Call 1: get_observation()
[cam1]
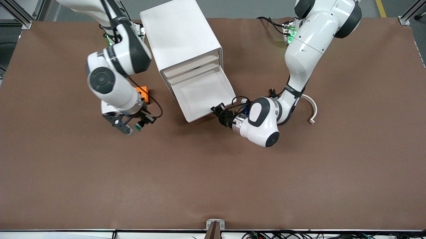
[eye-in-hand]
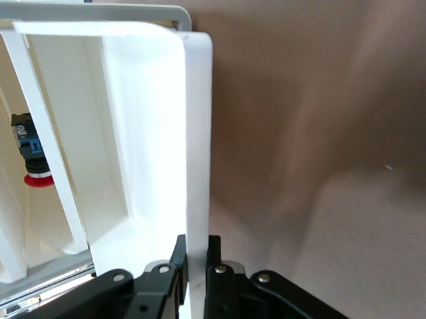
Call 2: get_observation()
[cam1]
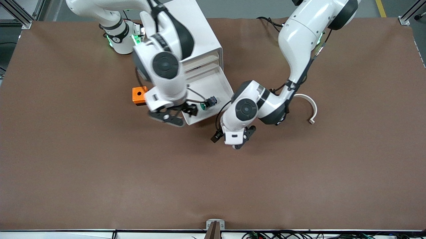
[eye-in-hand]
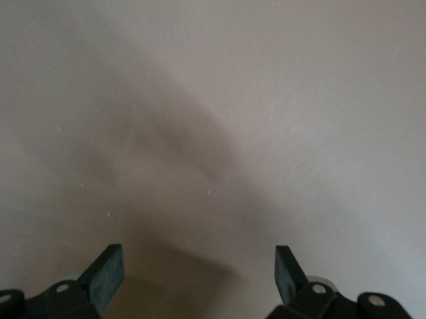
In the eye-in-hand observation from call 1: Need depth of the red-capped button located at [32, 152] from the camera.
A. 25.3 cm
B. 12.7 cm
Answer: A
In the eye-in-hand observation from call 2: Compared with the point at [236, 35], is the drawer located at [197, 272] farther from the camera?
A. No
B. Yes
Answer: B
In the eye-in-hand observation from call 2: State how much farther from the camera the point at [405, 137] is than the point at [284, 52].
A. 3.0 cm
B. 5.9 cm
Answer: A
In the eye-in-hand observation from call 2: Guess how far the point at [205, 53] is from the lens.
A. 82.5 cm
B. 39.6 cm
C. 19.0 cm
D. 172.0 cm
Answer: C
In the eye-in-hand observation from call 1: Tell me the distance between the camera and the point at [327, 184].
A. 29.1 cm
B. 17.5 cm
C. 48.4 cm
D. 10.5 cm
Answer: B
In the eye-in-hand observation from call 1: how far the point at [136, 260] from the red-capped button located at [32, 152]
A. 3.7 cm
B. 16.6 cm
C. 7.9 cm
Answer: B
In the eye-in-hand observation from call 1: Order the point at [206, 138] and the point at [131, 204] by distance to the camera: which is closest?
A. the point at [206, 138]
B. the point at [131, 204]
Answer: A
